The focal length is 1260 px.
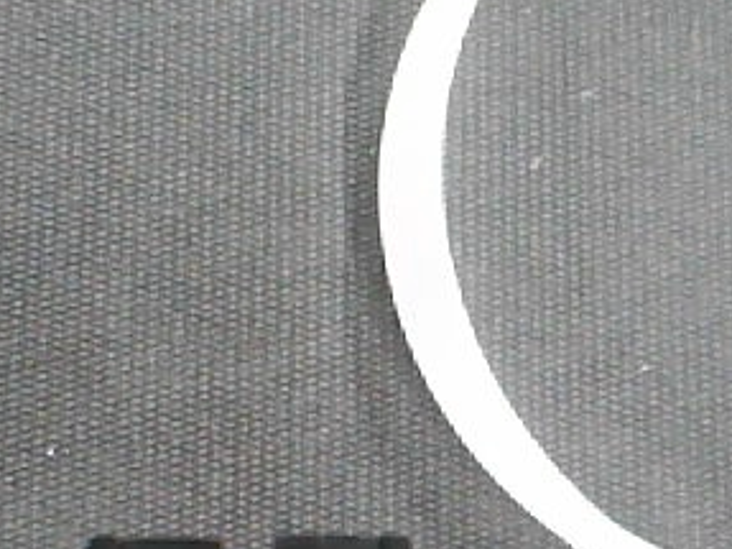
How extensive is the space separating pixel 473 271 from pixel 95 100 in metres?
0.074

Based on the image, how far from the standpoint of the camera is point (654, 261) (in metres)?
0.235

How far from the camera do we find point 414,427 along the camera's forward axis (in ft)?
0.733

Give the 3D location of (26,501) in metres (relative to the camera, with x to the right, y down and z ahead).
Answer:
(-0.058, 0.039, 0.212)

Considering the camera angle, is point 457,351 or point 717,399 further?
point 717,399

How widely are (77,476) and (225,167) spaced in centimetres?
6.0

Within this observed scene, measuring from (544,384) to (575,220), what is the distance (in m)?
0.030

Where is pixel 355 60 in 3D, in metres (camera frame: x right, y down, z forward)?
(-0.002, -0.039, 0.228)

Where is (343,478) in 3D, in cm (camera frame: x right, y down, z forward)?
(-0.4, 3.6, 22.1)

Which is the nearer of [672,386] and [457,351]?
[457,351]

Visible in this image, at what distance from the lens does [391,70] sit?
0.752 ft

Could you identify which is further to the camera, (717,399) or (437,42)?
(717,399)

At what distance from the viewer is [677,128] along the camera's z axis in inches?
9.36

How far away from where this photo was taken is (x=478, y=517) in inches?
8.81

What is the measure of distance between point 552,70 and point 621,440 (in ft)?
0.222

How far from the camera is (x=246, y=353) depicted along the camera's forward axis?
0.220 m

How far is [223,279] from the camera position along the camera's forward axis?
22.1 centimetres

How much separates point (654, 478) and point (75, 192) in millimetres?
114

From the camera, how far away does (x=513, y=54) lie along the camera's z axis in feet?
0.766

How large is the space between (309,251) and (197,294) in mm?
21

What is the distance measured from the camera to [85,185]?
0.219 m
